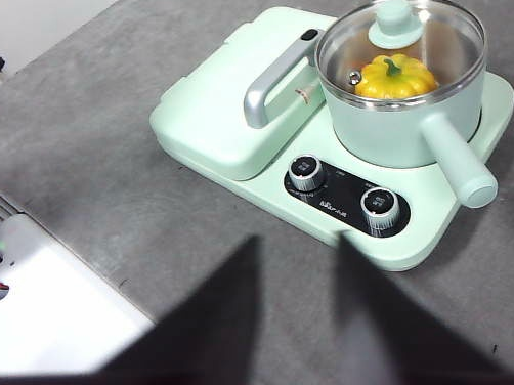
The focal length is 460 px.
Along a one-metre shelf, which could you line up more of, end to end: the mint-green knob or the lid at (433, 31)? The mint-green knob.
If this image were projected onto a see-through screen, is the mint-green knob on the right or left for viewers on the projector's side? Right.
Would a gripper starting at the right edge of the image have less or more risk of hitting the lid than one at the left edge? More.
